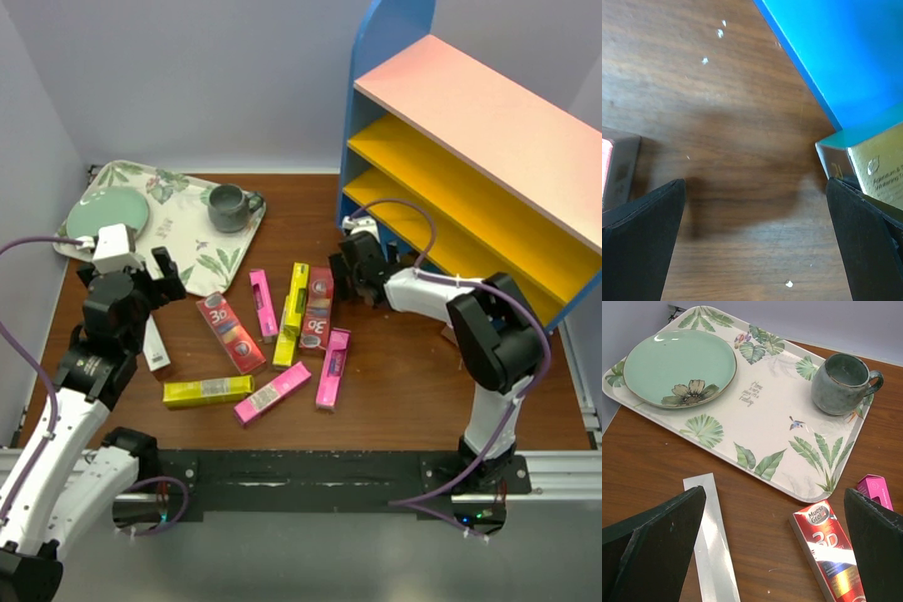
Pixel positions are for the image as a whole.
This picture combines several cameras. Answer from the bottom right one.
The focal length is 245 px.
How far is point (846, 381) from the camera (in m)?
0.440
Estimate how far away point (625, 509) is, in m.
0.345
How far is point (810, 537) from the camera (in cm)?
32.8
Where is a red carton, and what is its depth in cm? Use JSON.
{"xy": [833, 558], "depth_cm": 32.1}
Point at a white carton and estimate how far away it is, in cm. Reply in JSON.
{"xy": [714, 545], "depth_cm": 31.1}
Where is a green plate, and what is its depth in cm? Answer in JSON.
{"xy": [676, 367], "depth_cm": 45.7}
